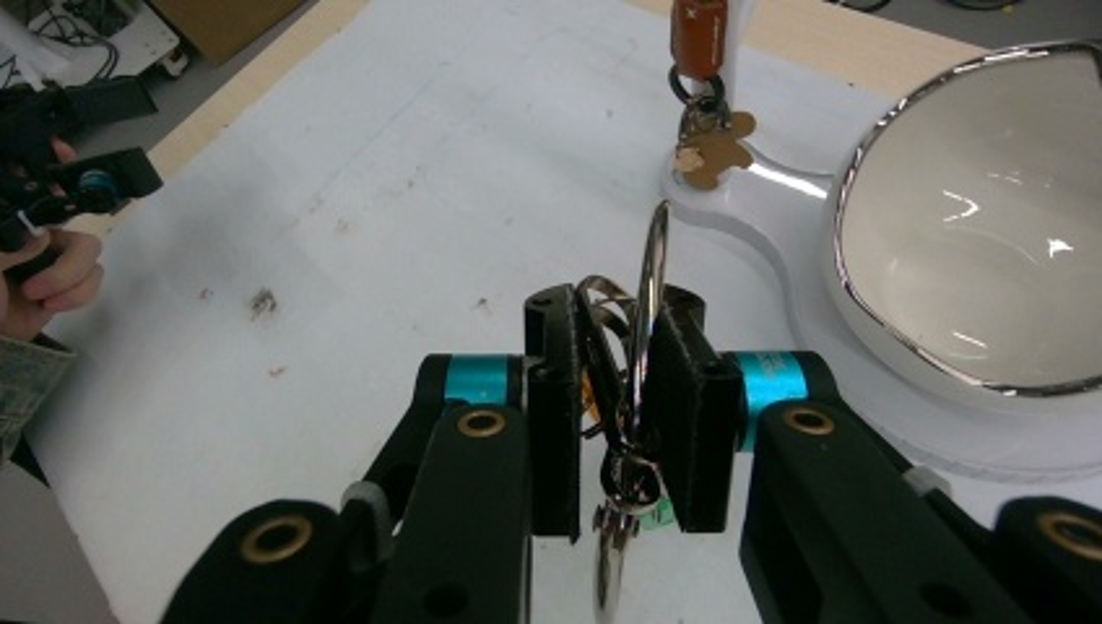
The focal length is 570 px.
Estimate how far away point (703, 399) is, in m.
0.078
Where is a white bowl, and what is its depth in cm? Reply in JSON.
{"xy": [988, 245], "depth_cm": 26.0}
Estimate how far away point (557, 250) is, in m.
0.340
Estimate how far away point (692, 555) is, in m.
0.253
